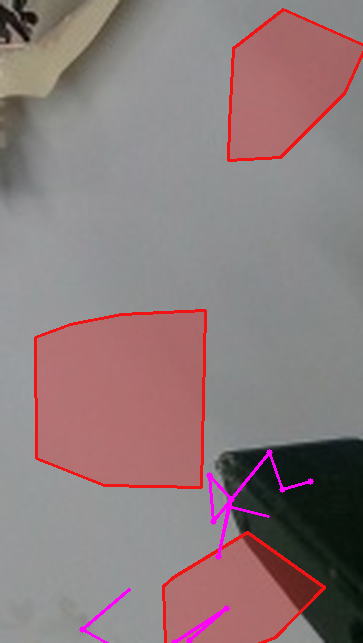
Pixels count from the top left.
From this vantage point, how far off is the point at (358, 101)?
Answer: 4.8 inches
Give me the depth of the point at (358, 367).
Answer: 5.4 inches
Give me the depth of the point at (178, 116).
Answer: 5.7 inches
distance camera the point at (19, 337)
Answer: 7.5 inches
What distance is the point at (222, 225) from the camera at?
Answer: 5.7 inches
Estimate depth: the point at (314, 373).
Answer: 5.6 inches
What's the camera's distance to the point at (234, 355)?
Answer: 6.0 inches
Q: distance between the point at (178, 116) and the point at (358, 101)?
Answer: 1.7 inches
